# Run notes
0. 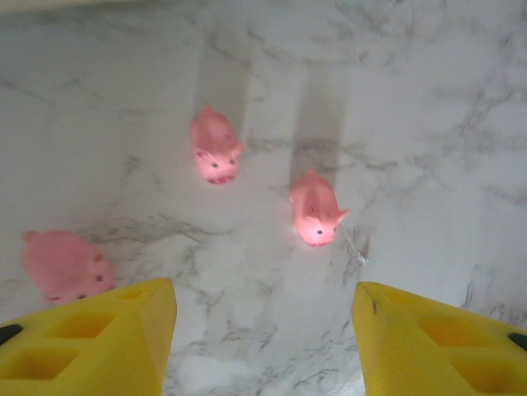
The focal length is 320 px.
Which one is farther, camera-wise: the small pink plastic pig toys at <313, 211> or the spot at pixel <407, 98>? The spot at pixel <407, 98>.
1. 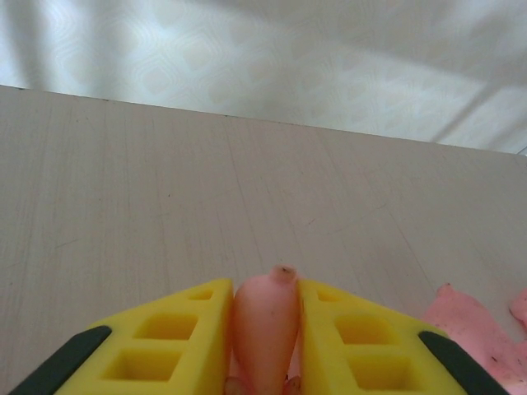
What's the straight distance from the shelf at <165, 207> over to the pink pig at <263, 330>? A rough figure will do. 69mm.
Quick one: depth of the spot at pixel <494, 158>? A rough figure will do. 286mm.
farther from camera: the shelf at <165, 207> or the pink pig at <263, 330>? The shelf.
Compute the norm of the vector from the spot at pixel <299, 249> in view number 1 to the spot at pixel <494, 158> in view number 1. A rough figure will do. 246mm.
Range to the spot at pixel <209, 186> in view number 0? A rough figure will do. 218mm.
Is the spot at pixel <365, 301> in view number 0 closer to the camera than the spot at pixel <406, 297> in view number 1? Yes.
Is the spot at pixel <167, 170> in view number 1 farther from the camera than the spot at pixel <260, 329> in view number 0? No.
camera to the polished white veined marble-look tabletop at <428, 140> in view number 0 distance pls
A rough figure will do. 283mm.
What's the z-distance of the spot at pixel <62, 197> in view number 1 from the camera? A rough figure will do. 116mm.
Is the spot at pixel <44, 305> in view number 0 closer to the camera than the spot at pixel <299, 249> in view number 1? No.
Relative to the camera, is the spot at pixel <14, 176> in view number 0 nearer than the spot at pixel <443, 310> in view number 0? No.
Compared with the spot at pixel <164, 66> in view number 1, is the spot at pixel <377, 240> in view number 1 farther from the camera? No.
